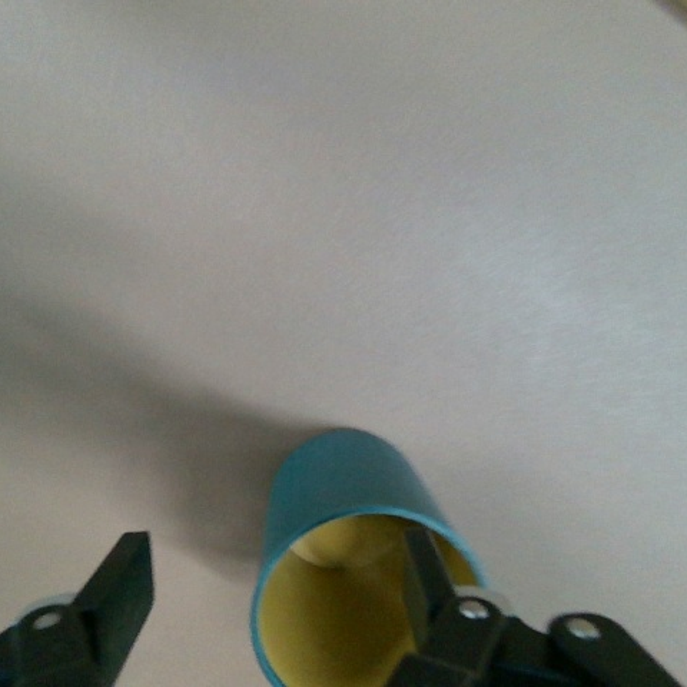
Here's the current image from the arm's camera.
### The cup closer than 30 millimeters to the fingertips?
1. No
2. Yes
1. No

